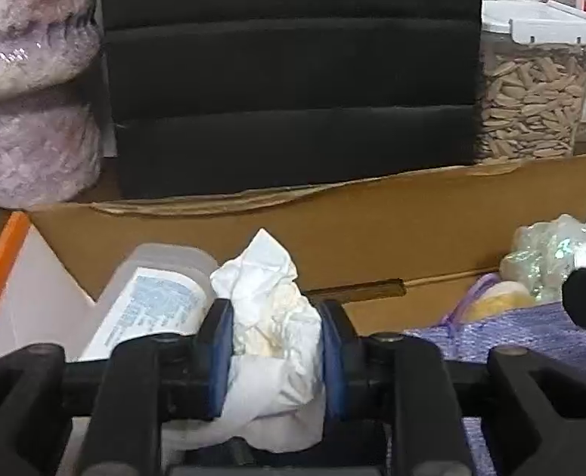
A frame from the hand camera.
I want to know how far the crumpled white tissue at column 272, row 333 is from the camera.
0.145 metres
Roughly how far is the crumpled white tissue at column 272, row 333 from the open cardboard box at column 435, row 227 in the actual scene?
0.171 metres
How far back from the lens is the open cardboard box at column 435, row 227?
0.293 metres
I want to know how far pixel column 427, row 72 is from the camera.
0.368 metres
how far apart pixel column 404, row 293 and pixel column 5, row 305
0.201 metres
Depth check: which is nearer the camera, pixel column 5, row 305 or pixel column 232, row 456?
pixel column 232, row 456
